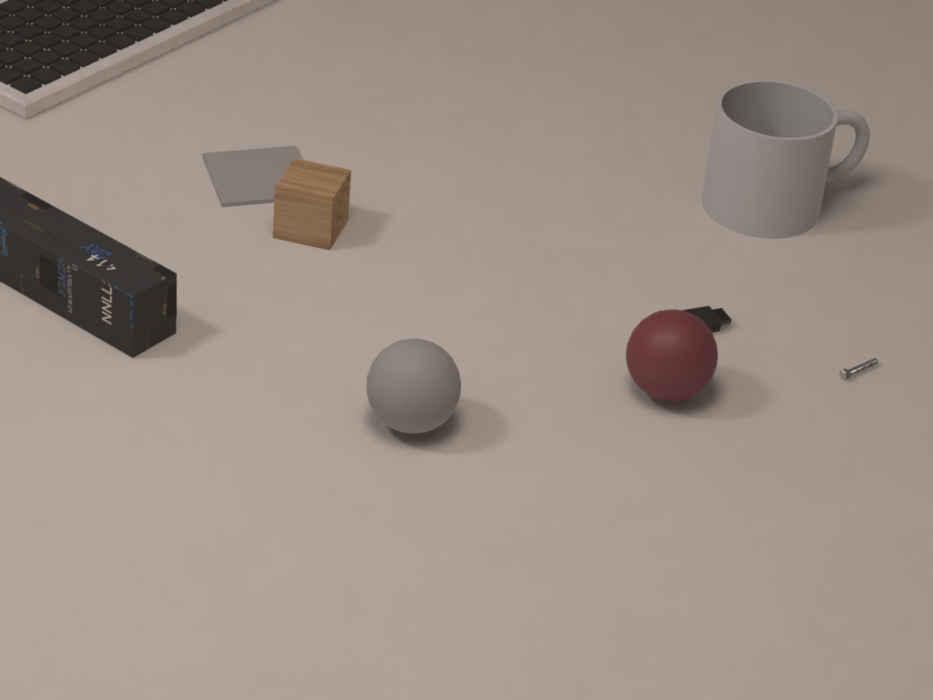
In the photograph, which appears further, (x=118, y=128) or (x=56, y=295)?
(x=118, y=128)

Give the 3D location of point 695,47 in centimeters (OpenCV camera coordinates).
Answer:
(18.0, -23.8, 186.2)

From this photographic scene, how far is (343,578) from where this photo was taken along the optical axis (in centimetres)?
131.2

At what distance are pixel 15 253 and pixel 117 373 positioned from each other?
0.113m

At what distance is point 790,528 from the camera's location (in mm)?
1379

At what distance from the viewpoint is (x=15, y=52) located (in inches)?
68.37

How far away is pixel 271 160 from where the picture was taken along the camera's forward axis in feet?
5.464

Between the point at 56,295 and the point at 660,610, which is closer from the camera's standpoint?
the point at 660,610

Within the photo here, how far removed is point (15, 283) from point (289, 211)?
0.188m

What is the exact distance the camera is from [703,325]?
57.18 inches

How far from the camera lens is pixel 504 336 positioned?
4.974 ft

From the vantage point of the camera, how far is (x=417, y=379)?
1.389 metres

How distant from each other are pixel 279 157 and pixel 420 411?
343 mm

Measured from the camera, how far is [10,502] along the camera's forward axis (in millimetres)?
1343

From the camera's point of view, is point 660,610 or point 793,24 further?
point 793,24

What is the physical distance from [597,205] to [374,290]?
19.6 cm

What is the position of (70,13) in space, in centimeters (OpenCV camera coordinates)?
(-30.0, -25.5, 179.3)
